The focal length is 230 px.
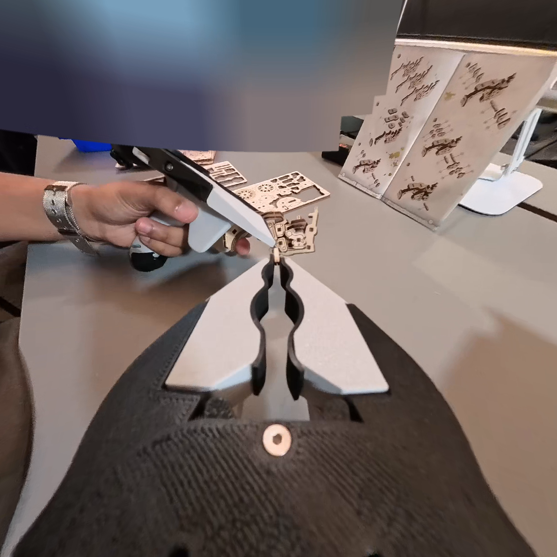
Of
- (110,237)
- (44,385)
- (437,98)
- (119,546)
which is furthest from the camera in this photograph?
(437,98)

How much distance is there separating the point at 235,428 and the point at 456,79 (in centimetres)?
38.4

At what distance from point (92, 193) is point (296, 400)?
25.3 cm

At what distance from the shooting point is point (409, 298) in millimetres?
227

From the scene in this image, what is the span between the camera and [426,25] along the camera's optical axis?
28.6 centimetres

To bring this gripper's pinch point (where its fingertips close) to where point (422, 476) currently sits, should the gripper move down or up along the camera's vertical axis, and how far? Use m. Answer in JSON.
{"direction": "down", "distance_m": 0.052}

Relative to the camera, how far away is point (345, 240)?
0.937 ft

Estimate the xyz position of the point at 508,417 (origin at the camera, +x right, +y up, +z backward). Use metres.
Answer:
(0.157, -0.095, -0.160)

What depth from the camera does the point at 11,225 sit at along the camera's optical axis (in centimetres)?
24.1

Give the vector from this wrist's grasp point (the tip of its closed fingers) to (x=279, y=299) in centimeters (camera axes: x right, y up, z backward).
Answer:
(0.1, -3.5, -7.6)

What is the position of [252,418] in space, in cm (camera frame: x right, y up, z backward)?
(-1.8, -9.7, -16.2)

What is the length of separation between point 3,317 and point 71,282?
3.527 feet

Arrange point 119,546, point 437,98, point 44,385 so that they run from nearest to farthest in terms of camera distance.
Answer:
point 119,546
point 44,385
point 437,98

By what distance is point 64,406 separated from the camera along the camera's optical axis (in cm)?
16.9

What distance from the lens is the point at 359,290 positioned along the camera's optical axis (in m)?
0.23

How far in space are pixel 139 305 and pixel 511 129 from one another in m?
0.40

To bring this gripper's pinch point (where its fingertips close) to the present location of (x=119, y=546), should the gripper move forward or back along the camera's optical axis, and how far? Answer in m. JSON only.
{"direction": "back", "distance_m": 0.115}

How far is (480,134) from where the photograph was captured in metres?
0.24

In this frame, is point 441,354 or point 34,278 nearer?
point 441,354

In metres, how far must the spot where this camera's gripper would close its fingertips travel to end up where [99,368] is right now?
0.17

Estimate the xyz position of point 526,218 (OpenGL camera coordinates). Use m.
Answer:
(0.325, 0.078, -0.307)

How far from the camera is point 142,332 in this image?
0.681ft

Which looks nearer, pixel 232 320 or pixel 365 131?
pixel 232 320

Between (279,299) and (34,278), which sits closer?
(279,299)

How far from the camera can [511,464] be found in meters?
0.14

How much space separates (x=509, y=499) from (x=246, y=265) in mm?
252

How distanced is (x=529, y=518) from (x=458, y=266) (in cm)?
20.0
